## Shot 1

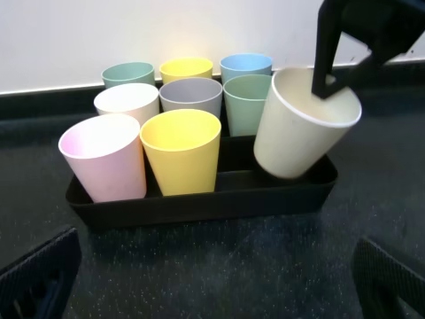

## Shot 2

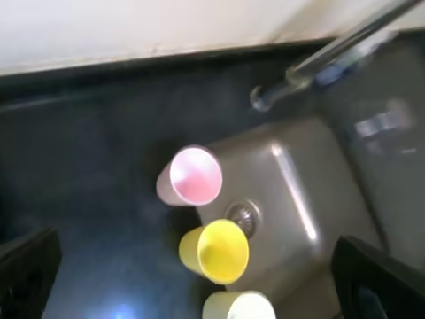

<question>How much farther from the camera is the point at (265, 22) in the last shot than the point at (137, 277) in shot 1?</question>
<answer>9.1 in.</answer>
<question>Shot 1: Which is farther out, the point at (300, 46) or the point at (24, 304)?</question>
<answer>The point at (300, 46).</answer>
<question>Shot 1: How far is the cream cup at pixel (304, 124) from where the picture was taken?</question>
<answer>8.8 in.</answer>
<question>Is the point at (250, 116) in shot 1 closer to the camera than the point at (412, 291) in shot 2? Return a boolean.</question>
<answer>False</answer>
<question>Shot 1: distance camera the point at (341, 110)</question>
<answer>9.8 in.</answer>
